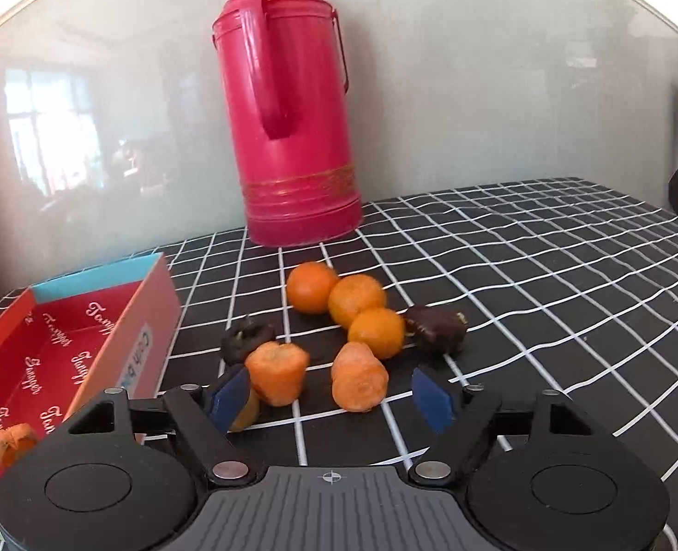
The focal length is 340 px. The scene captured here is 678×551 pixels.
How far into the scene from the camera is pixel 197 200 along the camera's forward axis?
18.97 inches

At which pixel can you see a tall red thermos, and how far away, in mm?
[289, 112], 323 mm

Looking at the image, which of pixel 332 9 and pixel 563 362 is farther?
pixel 332 9

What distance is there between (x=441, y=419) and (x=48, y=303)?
1.155ft

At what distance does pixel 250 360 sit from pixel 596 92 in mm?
837

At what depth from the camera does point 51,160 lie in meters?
0.394

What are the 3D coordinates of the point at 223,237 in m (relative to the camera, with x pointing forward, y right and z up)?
(0.456, -0.158, 0.053)

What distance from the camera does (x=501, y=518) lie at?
0.139 ft

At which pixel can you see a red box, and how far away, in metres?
(67,352), 0.234 metres

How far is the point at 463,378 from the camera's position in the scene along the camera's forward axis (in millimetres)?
177

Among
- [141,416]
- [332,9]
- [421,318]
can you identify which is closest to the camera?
[141,416]

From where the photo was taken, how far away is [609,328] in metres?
0.185

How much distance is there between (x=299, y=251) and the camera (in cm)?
37.2

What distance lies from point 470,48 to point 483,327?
49.8 cm

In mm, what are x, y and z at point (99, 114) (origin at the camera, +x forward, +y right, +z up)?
(392, -364, 251)

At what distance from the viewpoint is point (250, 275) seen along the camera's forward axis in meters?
0.334

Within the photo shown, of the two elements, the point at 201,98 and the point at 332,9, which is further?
the point at 201,98

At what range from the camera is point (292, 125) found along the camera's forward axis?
1.088 feet

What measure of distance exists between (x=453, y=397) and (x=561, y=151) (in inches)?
26.99
